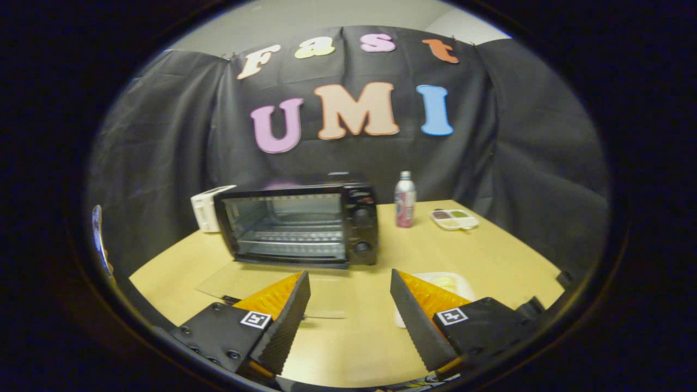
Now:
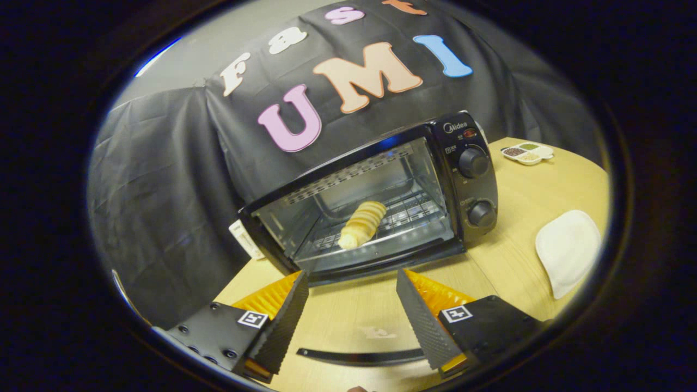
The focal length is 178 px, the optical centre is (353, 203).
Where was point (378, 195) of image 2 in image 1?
[311, 214]
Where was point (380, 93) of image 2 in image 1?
[356, 131]
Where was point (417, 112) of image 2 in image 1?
[379, 157]
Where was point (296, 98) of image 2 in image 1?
[290, 108]
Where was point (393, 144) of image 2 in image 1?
[323, 191]
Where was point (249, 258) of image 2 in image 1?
[197, 228]
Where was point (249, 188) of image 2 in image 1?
[218, 167]
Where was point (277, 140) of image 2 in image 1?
[259, 137]
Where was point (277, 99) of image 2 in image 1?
[275, 103]
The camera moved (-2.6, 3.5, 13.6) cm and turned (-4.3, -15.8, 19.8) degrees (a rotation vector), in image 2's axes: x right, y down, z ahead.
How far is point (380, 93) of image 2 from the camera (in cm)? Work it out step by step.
Match in image 1: (356, 131)
Lens distortion: too large to triangulate
Estimated depth ≈ 53.3 cm
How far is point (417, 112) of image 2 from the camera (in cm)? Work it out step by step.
Match in image 1: (379, 157)
Lens distortion: too large to triangulate
Estimated depth ≈ 54.4 cm
